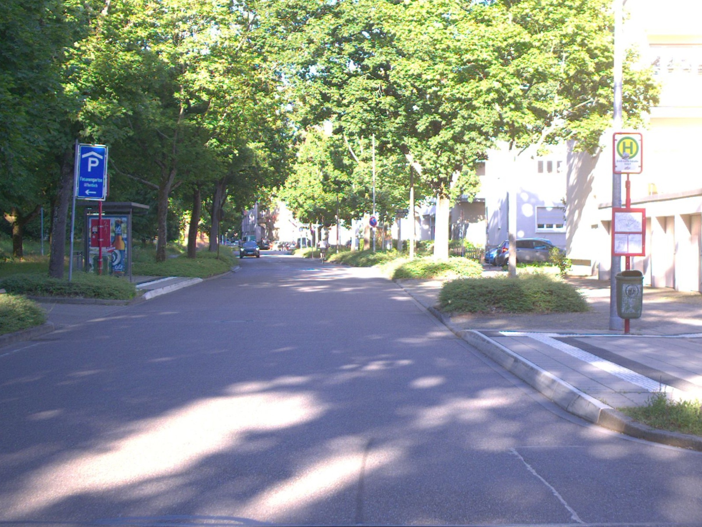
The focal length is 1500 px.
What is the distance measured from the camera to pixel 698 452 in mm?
10793

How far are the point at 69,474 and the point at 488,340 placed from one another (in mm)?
13044

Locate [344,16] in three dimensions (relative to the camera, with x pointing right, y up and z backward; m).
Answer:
(-0.21, 8.12, -49.69)

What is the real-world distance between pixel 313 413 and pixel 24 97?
1251 cm

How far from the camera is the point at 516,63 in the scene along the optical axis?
95.3 ft

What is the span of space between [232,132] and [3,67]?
32.9 meters

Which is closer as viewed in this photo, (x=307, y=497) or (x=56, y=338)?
(x=307, y=497)

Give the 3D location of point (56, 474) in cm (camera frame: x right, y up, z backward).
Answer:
(-185, -132, -948)

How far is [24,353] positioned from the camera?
65.6ft

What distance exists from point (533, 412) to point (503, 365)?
16.4 feet

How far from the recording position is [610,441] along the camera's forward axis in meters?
11.4

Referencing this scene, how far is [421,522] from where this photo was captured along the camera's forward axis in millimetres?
8216

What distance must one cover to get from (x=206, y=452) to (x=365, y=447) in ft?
3.85

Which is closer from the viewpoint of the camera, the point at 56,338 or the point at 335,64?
the point at 56,338

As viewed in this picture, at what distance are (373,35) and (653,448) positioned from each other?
40296 mm

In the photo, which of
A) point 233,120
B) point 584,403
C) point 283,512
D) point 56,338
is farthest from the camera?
point 233,120

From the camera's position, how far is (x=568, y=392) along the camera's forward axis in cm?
1417

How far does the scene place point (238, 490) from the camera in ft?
29.5

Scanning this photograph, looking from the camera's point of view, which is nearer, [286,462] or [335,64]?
[286,462]

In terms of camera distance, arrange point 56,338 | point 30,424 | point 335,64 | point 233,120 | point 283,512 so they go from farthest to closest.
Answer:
point 233,120
point 335,64
point 56,338
point 30,424
point 283,512

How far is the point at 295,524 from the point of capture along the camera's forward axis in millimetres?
8114

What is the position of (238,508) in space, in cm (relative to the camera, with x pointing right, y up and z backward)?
(-64, -138, -854)

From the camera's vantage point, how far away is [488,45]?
95.6ft
